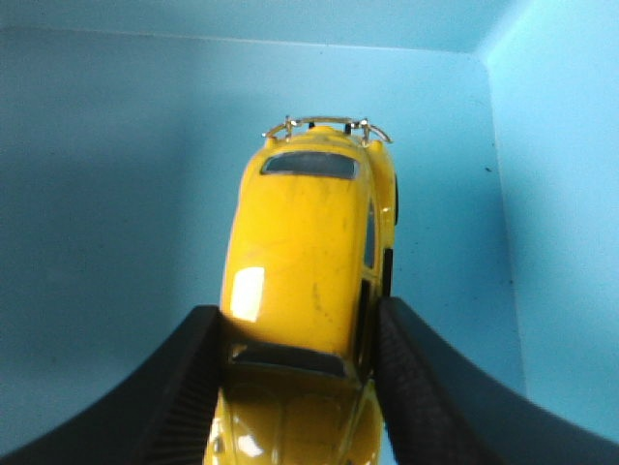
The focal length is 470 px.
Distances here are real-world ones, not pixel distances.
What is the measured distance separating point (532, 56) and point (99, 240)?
0.643ft

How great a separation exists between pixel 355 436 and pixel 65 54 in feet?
0.68

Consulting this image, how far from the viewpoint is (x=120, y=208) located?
0.661 feet

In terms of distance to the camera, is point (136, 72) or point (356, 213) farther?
point (136, 72)

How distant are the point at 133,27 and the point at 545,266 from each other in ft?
0.69

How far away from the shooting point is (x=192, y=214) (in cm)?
20.4

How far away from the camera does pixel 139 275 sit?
0.639 feet

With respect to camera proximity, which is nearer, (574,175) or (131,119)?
(574,175)

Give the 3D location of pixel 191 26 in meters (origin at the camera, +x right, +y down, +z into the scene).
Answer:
(-0.055, -0.084, 0.219)

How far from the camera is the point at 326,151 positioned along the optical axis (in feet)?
0.37

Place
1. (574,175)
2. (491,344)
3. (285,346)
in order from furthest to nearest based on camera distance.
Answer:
1. (491,344)
2. (574,175)
3. (285,346)

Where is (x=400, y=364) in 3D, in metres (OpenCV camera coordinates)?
(0.017, 0.030, 0.092)

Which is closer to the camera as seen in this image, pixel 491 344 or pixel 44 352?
pixel 44 352

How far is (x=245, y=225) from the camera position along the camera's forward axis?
109 millimetres

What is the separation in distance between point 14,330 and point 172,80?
4.87 inches

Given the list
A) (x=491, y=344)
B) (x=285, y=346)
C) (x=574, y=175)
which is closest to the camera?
(x=285, y=346)

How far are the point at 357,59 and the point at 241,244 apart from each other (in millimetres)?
153

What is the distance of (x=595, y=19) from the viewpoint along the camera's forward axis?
168 mm

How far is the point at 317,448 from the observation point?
0.330 feet

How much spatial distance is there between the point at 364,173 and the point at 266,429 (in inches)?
2.38

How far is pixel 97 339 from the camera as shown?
0.19m

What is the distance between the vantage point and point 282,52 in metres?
0.23

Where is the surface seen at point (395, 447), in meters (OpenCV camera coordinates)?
(0.017, 0.046, 0.094)
